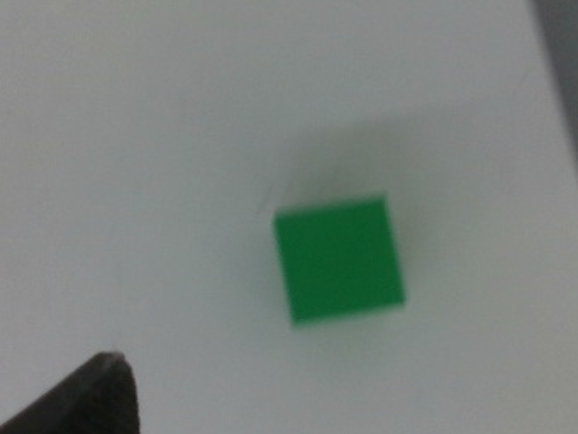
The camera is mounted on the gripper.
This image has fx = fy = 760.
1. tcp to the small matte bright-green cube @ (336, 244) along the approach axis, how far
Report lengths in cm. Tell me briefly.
Looks like 19.4 cm.
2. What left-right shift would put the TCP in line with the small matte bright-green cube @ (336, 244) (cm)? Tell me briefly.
About 0.2 cm left, I think.
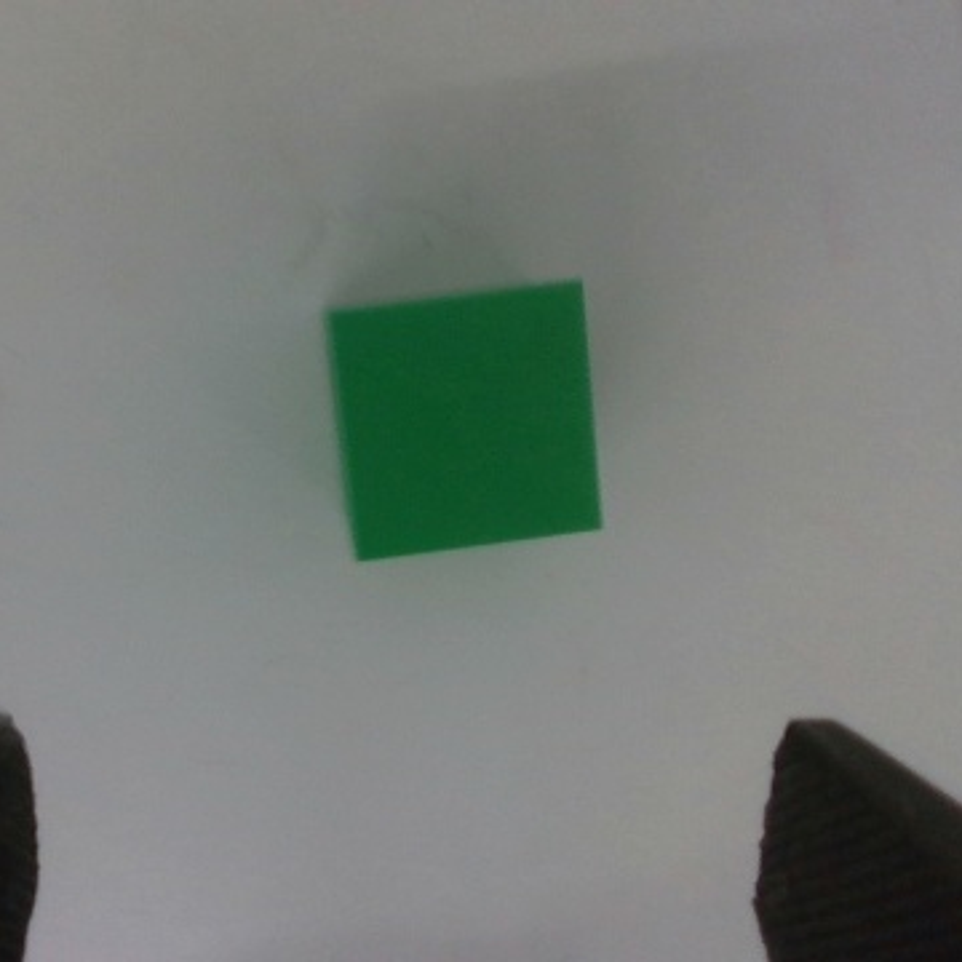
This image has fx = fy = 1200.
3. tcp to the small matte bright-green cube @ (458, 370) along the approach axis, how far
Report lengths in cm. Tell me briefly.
Looks like 12.0 cm.
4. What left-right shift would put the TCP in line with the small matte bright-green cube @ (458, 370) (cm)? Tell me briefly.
About 1.7 cm right, I think.
